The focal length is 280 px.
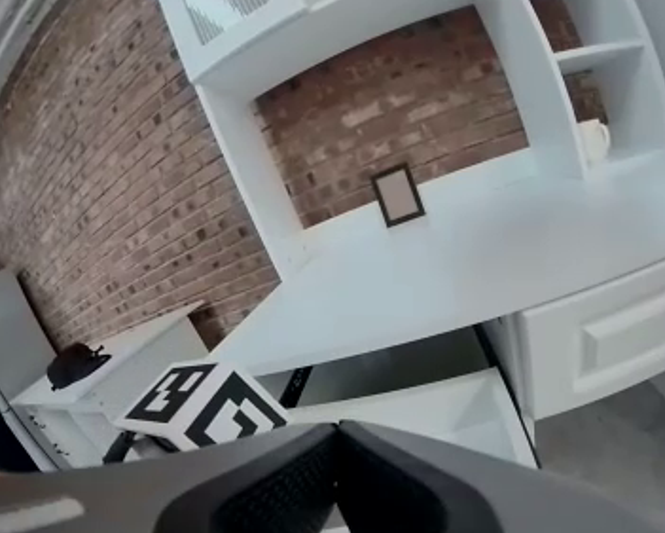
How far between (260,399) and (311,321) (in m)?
0.206

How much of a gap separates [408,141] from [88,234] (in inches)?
57.60

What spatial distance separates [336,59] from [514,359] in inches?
34.04

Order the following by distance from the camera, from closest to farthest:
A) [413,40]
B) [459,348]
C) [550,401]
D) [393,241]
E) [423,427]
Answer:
[550,401] → [423,427] → [459,348] → [393,241] → [413,40]

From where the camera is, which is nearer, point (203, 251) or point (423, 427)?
point (423, 427)

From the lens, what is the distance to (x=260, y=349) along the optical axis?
1.123 feet

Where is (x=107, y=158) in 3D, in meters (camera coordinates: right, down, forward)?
(-0.950, -0.464, 0.998)

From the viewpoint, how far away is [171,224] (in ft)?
3.379

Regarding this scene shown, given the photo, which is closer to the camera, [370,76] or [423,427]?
[423,427]

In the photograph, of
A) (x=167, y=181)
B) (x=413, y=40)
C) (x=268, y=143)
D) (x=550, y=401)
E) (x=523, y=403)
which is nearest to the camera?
(x=550, y=401)

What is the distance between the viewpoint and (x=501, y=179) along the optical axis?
0.679 m

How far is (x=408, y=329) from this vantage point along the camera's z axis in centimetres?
25.6

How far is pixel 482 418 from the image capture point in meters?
0.306

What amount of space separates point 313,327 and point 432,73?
776mm

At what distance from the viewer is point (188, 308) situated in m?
1.057

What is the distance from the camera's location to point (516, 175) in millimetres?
665

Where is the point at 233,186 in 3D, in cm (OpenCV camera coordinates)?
(-33.4, -27.2, 93.4)

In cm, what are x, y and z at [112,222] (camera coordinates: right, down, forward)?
(-97.4, -20.2, 109.2)

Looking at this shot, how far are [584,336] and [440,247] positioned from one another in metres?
0.249

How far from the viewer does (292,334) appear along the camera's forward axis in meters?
0.349

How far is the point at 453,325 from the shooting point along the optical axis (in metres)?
0.243

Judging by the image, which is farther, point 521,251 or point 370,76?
point 370,76

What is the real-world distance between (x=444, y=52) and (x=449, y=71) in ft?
0.190
